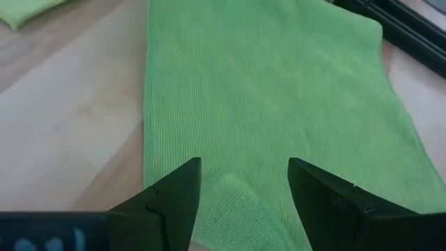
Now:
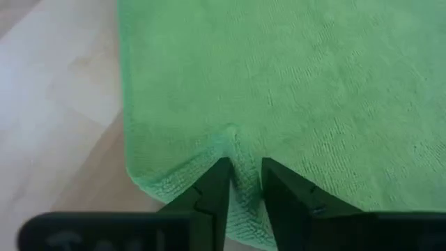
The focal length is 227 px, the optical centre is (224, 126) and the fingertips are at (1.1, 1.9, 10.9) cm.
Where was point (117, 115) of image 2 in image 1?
[110, 160]
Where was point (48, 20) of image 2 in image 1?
[56, 73]
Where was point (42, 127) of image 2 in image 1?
[40, 167]
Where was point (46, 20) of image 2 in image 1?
[54, 73]
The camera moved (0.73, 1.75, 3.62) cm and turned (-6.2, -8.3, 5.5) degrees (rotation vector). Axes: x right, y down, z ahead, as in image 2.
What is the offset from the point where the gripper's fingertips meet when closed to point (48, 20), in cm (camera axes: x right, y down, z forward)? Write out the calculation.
Match in image 1: (56, 73)
Lens distortion: small
Corrected for the turn = (56, 73) rotated by (6.2, 8.3, -5.5) degrees = (94, 66)
Disparity in x = 94 - 48 = 46 px
Pixels from centre = 94 - 224 = -130 px
Depth = (focal length * move right - pixels from centre * move ahead) / disparity = (227 * 0.73 - (-130) * 3.62) / 46 = (165.71 - (-470.6)) / 46 = 636.31 / 46 = 13.8 cm
Right of the camera: about -10.8 cm
Down from the camera: about -6.6 cm
Offset = (right, down, depth) - fingertips = (-10.8, -6.6, 13.8) - (1.1, 1.9, 10.9) = (-11.9, -8.5, 2.9) cm
Is that point where the fingertips would close? no
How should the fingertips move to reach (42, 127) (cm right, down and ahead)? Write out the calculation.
Match in image 1: (40, 167)
Lens distortion: small
Corrected for the turn = (40, 167) rotated by (6.2, 8.3, -5.5) degrees = (94, 153)
Disparity in x = 94 - 42 = 52 px
Pixels from centre = 94 - 224 = -130 px
Depth = (focal length * move right - pixels from centre * move ahead) / disparity = (227 * 0.73 - (-130) * 3.62) / 52 = (165.71 - (-470.6)) / 52 = 636.31 / 52 = 12.2 cm
Right of the camera = (x - centre x) * depth / focal length = (42 - 224) * 12.2 / 227 = -9.8 cm
Down from the camera = (y - centre y) * depth / focal length = (127 - 126) * 12.2 / 227 = 0.1 cm
Offset = (right, down, depth) - fingertips = (-9.8, 0.1, 12.2) - (1.1, 1.9, 10.9) = (-10.9, -1.8, 1.3) cm
Is that point where the fingertips would close? no
